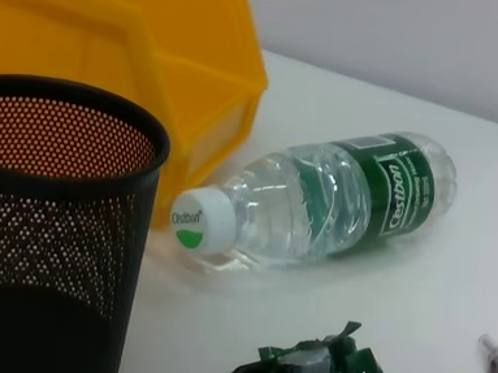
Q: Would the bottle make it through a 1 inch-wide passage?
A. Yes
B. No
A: B.
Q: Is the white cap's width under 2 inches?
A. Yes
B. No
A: A.
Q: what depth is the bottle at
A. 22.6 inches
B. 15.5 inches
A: B.
